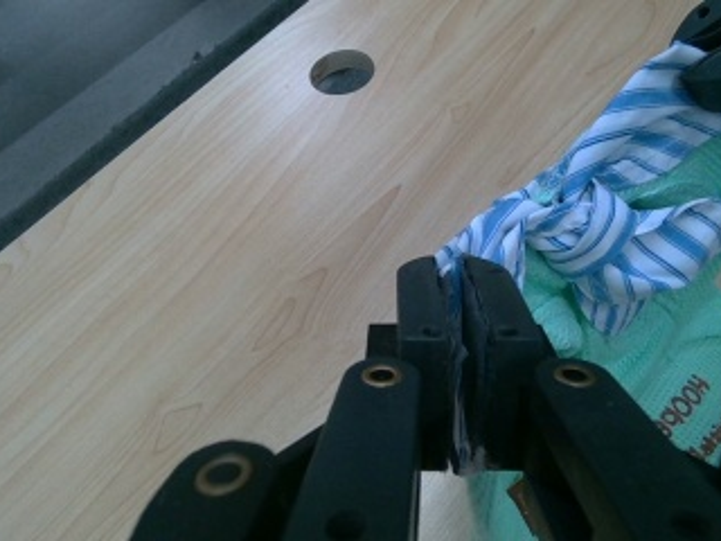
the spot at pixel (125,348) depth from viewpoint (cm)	28.7
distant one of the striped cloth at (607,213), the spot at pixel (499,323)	striped cloth at (607,213)
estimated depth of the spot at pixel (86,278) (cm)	31.5
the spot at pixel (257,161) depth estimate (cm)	34.0
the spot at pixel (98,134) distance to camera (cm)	120.5
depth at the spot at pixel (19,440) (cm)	27.2
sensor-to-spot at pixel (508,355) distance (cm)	7.2
